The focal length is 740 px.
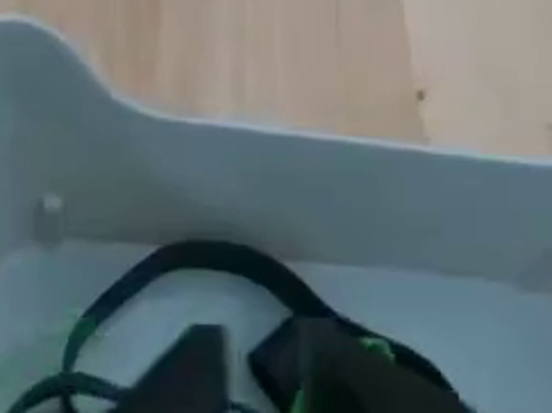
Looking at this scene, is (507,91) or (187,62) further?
(507,91)

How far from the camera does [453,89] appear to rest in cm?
27.8

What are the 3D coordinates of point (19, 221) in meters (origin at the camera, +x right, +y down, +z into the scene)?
(-0.065, 0.004, 0.180)

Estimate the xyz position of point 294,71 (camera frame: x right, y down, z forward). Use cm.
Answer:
(0.5, -4.7, 26.2)

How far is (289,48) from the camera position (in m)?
0.267

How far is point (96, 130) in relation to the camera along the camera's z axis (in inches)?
6.47

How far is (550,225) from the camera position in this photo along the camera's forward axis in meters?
0.207

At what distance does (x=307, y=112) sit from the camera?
0.254 m

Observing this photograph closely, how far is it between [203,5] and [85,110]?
122 mm

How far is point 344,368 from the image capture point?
8.5cm

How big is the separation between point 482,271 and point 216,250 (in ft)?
0.266

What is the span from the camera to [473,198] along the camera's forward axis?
19.5 centimetres

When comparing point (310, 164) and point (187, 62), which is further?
point (187, 62)

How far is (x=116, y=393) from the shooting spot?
0.163 metres

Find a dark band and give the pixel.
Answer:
[196,255]

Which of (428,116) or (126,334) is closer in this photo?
(126,334)

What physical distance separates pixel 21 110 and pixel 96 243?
0.058m

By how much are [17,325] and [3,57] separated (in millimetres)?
77
